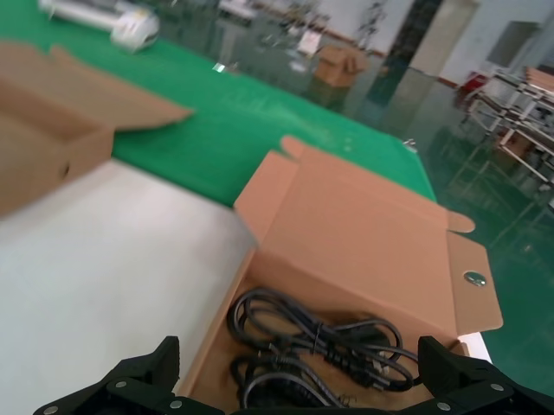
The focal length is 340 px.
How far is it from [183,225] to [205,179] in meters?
0.102

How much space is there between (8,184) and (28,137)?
0.546ft

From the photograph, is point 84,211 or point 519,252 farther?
point 519,252

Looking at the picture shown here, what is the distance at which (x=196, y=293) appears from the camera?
34.9 cm

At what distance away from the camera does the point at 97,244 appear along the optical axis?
356mm

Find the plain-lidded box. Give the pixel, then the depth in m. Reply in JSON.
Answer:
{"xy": [363, 233], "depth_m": 0.423}

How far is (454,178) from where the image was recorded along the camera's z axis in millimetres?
3560

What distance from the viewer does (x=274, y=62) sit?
189.52 inches

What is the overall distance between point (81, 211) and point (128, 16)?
0.639 m

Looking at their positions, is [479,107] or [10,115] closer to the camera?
[10,115]

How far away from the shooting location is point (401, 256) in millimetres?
414

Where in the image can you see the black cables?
(316,347)

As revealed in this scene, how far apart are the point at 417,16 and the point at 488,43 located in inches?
54.55

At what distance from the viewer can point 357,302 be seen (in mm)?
353

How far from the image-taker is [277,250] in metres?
0.354

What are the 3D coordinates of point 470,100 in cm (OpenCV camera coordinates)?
(350.8, -198.1, 614.2)

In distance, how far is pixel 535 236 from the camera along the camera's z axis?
317.4 centimetres

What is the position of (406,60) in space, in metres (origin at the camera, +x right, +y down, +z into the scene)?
(2.525, -2.927, 6.651)

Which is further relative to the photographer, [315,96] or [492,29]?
[492,29]
